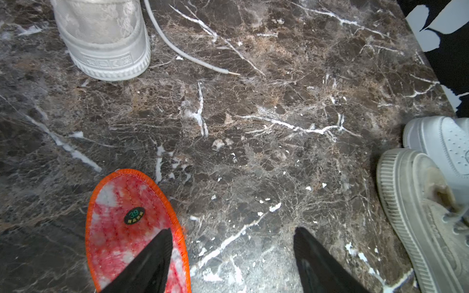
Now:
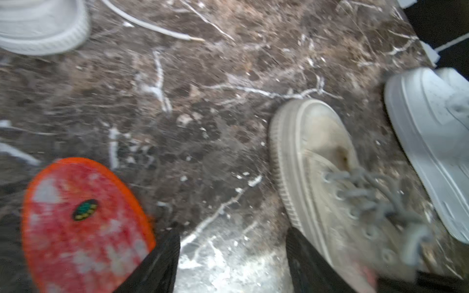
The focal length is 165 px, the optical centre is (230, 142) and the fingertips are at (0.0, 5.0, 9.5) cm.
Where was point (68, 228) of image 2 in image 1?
[120, 230]
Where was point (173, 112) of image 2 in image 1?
[209, 136]
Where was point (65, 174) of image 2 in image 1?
[121, 183]
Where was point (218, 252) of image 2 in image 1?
[238, 270]
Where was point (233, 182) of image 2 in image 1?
[256, 206]
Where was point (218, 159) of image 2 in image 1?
[244, 183]
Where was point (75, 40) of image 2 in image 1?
[140, 70]
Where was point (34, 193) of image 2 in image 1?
[97, 196]
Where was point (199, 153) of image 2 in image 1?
[228, 175]
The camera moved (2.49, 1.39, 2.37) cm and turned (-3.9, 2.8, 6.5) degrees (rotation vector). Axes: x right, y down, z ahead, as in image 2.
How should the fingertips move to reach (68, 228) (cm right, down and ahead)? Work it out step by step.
Same point in image 1: (120, 230)
Lens distortion: small
With the camera's turn undone = (120, 230) rotated by (3.9, -2.8, -6.5) degrees = (122, 231)
Disparity in x = 122 - 68 = 54 px
Pixels from centre = 122 - 230 = -108 px
Depth = (focal length * move right - pixels from centre * move ahead) / disparity = (165 * 2.49 - (-108) * 2.37) / 54 = (410.85 - (-255.96)) / 54 = 666.81 / 54 = 12.3 cm
Right of the camera: about -12.1 cm
Down from the camera: about 6.1 cm
Offset = (right, down, depth) - fingertips = (-12.1, 6.1, 12.3) - (0.0, 5.0, 9.5) = (-12.1, 1.1, 2.8) cm
Would the fingertips close on that exact spot? no
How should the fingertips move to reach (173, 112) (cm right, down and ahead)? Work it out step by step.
Same point in image 1: (209, 136)
Lens distortion: small
With the camera's turn undone = (209, 136) rotated by (3.9, -2.8, -6.5) degrees = (199, 128)
Disparity in x = 199 - 173 = 26 px
Pixels from centre = 199 - 230 = -31 px
Depth = (focal length * move right - pixels from centre * move ahead) / disparity = (165 * 2.49 - (-31) * 2.37) / 26 = (410.85 - (-73.47)) / 26 = 484.32 / 26 = 18.6 cm
Right of the camera: about -6.4 cm
Down from the camera: about -3.1 cm
Offset = (right, down, depth) - fingertips = (-6.4, -3.1, 18.6) - (0.0, 5.0, 9.5) = (-6.4, -8.1, 9.1) cm
Would the fingertips close on that exact spot? no
